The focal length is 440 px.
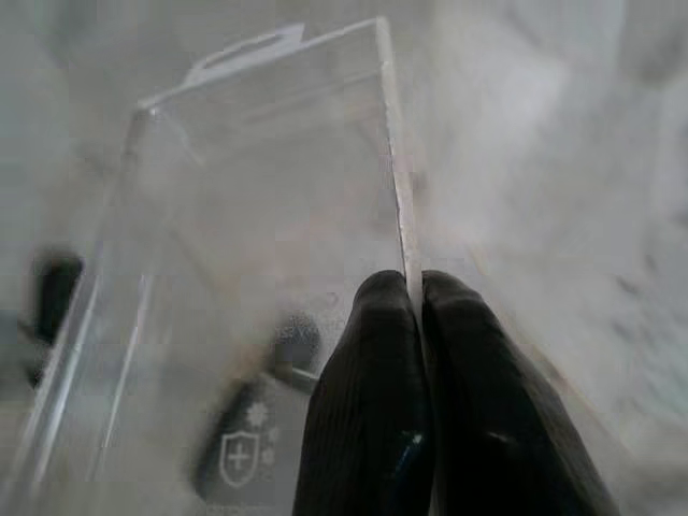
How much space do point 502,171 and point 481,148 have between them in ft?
0.16

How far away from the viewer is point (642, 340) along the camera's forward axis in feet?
2.31

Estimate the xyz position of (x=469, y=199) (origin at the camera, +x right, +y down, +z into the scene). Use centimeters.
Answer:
(19.2, -8.1, 67.0)

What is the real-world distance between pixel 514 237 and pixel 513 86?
0.23 metres

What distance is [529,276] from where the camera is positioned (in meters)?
0.68

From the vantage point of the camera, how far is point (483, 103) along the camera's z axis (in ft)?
2.18

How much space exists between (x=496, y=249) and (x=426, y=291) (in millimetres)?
626

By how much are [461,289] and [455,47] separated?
0.66m

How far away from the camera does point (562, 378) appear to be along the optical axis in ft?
2.25

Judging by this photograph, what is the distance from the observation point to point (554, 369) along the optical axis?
68.4 cm

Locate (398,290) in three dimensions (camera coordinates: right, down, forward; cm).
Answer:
(1.0, 0.7, 8.4)

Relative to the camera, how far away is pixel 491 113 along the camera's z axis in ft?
2.19

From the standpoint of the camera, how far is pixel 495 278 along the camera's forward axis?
68.1 centimetres

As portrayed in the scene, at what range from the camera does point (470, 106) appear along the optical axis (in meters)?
0.66

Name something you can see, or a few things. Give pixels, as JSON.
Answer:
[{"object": "clear plastic package box", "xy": [259, 215]}]
